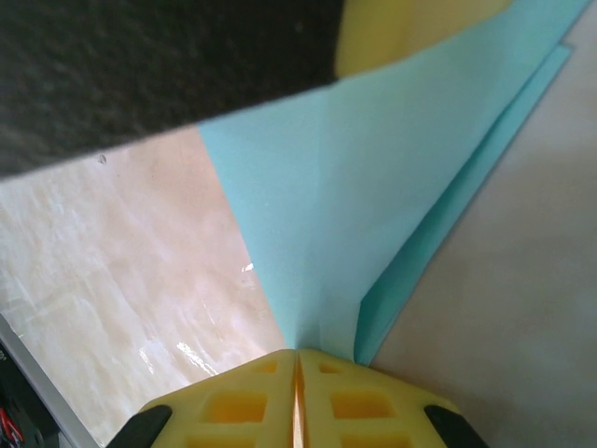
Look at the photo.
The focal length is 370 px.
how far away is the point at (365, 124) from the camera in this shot 2.5 inches
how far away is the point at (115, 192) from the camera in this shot 4.9 inches
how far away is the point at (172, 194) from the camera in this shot 4.2 inches
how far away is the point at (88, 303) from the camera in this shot 6.5 inches
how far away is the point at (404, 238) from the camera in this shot 2.6 inches
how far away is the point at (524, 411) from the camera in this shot 2.4 inches
